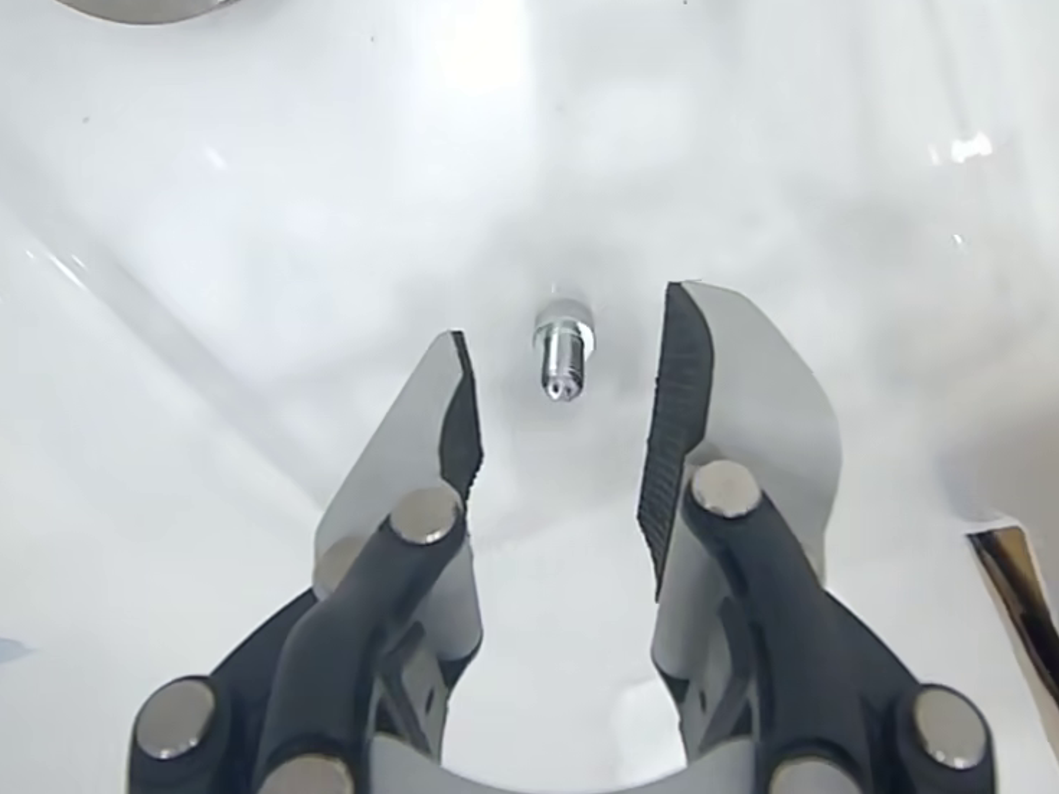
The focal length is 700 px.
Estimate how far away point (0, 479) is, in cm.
17.6
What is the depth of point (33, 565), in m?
0.192
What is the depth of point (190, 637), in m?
0.207
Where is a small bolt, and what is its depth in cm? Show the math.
Position in the image: (562, 360)
Opposite edges: (564, 297), (564, 401)
Apparent span = 401 - 297 = 104 px
True span ~ 2.2 cm
Distance from the camera = focal length * true span / apparent span = 700 * 2.2 / 104 = 14.8 cm
